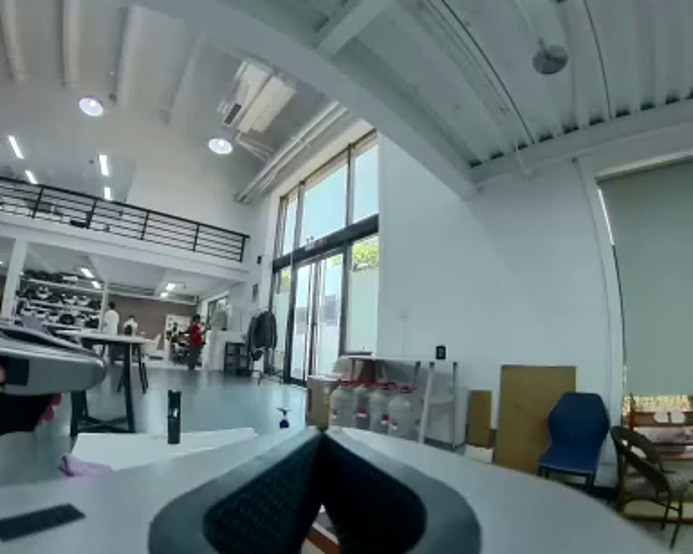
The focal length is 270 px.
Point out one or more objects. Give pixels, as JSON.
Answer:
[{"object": "cloth", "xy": [83, 468]}]

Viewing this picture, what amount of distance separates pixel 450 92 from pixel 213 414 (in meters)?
3.639

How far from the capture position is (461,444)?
81.16 inches

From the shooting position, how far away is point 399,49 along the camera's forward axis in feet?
4.726

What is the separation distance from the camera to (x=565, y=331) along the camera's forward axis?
1.785 meters

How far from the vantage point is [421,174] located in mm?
3116

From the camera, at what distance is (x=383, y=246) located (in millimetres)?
3376

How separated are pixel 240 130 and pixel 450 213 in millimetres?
4831

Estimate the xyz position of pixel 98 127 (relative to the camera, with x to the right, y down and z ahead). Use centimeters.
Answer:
(-583.4, -374.4, 464.1)

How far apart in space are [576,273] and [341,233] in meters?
3.306

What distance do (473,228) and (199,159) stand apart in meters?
6.770

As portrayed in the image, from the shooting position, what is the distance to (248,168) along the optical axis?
6.838 metres

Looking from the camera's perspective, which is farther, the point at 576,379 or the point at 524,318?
the point at 524,318

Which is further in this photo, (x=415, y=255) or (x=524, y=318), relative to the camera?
(x=415, y=255)

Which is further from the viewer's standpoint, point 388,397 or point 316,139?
point 316,139

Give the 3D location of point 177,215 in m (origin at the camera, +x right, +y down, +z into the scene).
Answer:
(-4.106, -1.566, 5.940)

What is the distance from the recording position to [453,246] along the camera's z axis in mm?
2660

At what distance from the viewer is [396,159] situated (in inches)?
136.10
